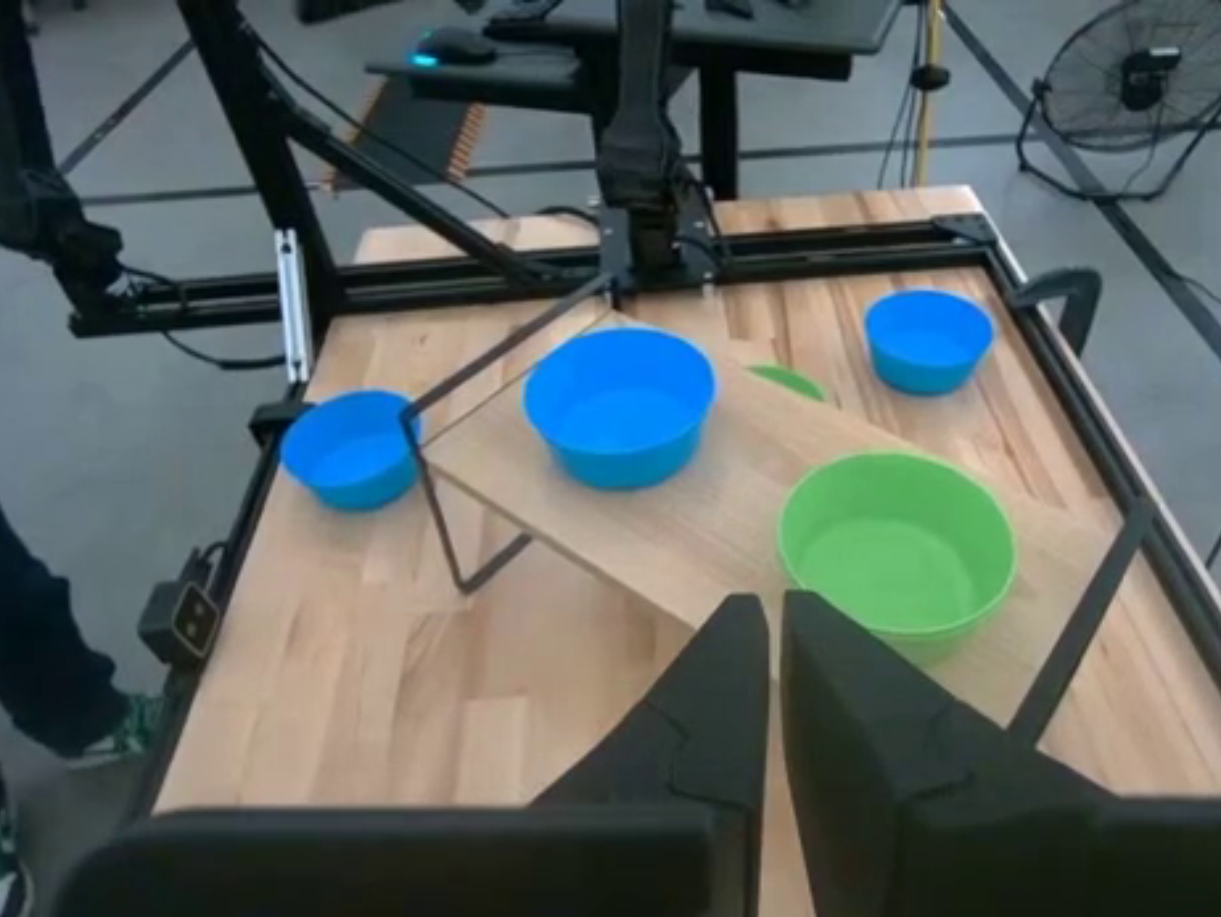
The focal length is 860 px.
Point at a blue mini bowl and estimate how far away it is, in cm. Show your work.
Location: (344, 453)
Edge pixels: (284, 462), (404, 443)
Apparent size = √((404 - 284)² + (462 - 443)²) = 121 px
True size ≈ 10.1 cm
Distance = focal length · true size / apparent size = 860 · 10.1 / 121 = 71.8 cm
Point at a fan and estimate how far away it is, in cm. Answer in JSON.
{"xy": [1143, 80], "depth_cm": 255.3}
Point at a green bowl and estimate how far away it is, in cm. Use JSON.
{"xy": [897, 543], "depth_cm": 47.4}
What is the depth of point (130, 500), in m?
1.920
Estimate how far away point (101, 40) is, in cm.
412.3
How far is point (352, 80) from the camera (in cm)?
345.1
